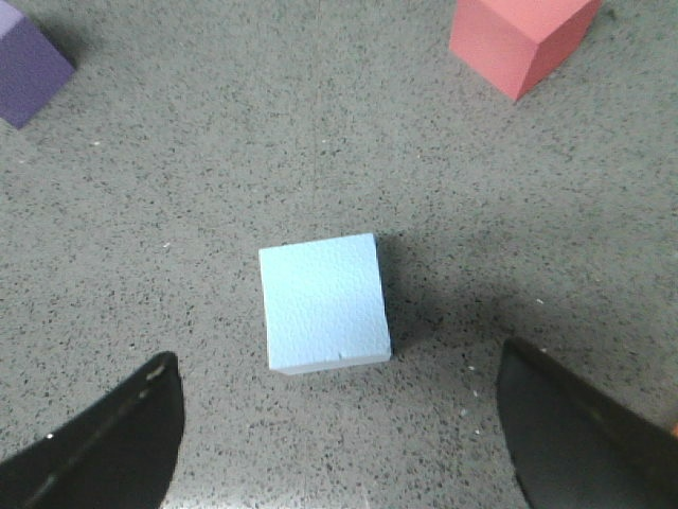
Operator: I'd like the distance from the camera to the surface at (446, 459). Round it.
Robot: 29 cm
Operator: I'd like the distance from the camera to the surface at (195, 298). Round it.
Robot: 33 cm
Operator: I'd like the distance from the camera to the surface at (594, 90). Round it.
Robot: 35 cm
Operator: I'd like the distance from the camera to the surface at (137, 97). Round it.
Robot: 38 cm
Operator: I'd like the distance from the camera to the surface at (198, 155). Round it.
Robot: 36 cm
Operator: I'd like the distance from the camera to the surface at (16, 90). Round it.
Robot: 35 cm
